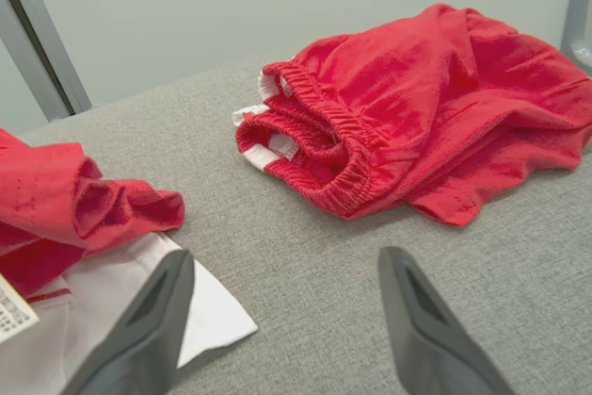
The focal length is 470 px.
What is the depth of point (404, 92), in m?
0.233
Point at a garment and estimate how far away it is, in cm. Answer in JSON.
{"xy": [417, 109], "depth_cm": 22.4}
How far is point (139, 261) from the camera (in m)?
0.231
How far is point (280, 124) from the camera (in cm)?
25.8
